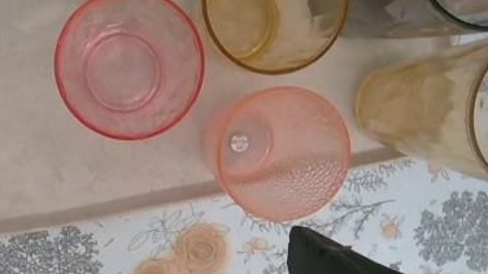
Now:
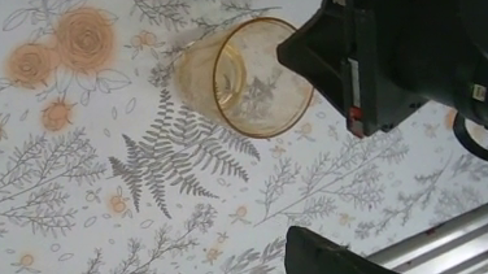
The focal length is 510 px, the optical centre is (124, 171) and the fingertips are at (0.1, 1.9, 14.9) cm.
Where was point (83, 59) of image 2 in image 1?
[199, 267]
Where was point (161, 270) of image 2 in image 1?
out of view
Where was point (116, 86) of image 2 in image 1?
out of view
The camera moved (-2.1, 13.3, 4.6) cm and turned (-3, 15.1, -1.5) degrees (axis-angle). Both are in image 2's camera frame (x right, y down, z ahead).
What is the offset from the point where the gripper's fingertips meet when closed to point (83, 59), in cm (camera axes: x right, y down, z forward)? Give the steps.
Same point in image 1: (199, 267)
Lens distortion: small
Corrected for the turn = (199, 267) rotated by (3, -15.1, 1.5) degrees = (62, 239)
Disparity in y = 239 − 59 = 180 px
Pixels from centre = 239 − 171 = 68 px
Depth = (focal length × move down − pixels from centre × move ahead) / disparity = (510 × 13.3 − 68 × 4.6) / 180 = (6783 − 312.8) / 180 = 6470.2 / 180 = 35.9 cm
Right of the camera = (x − centre x) × depth / focal length = (83 − 124) × 35.9 / 510 = -2.9 cm
Down from the camera = (y − centre y) × depth / focal length = (59 − 171) × 35.9 / 510 = -7.9 cm
From the fingertips = (right, down, depth) − fingertips = (-2.9, -7.9, 35.9) − (0.1, 1.9, 14.9) = (-3.0, -9.8, 21.0) cm
Is that point where the fingertips would close? no
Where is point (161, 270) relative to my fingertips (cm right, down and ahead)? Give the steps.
Same point in image 1: out of view, so can't triangulate
Depth by eye ≈ 41.0 cm
Right of the camera = (x − centre x) × depth / focal length = (161 − 124) × 41.0 / 510 = 3.0 cm
Down from the camera = (y − centre y) × depth / focal length = (270 − 171) × 41.0 / 510 = 8.0 cm
From the fingertips = (right, down, depth) − fingertips = (3.0, 8.0, 41.0) − (0.1, 1.9, 14.9) = (2.9, 6.1, 26.1) cm
Is that point where the fingertips would close? no
